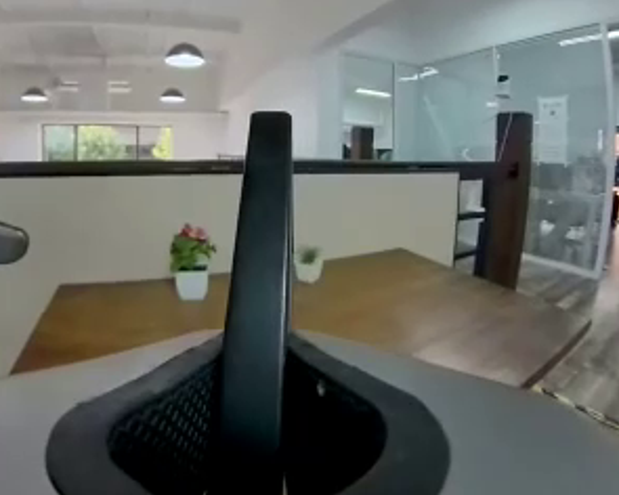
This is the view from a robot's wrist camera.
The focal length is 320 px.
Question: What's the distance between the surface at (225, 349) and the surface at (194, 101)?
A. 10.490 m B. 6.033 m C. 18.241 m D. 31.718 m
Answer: B.

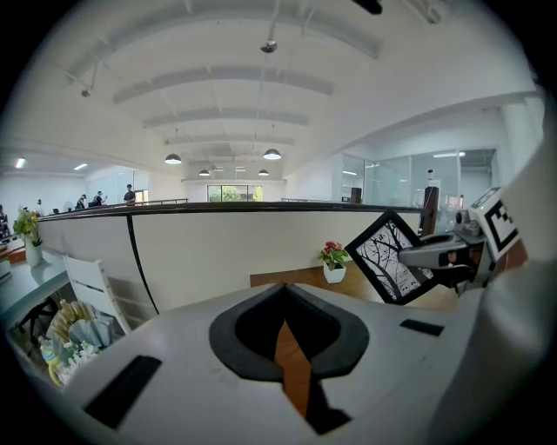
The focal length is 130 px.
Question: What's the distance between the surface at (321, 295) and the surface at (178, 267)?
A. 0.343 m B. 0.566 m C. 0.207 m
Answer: B.

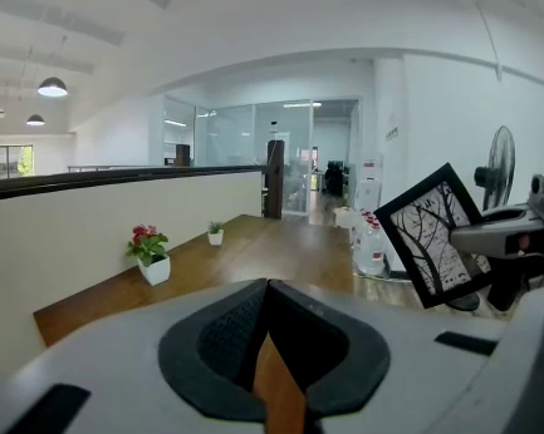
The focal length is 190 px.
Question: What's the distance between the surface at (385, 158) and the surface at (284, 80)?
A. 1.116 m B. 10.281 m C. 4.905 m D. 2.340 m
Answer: D.

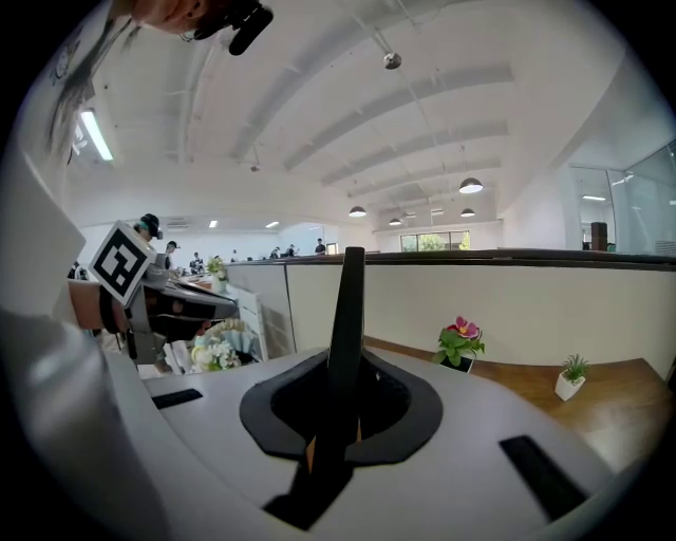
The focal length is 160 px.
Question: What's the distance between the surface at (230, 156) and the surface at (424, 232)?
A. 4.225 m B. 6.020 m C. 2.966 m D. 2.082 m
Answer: B.

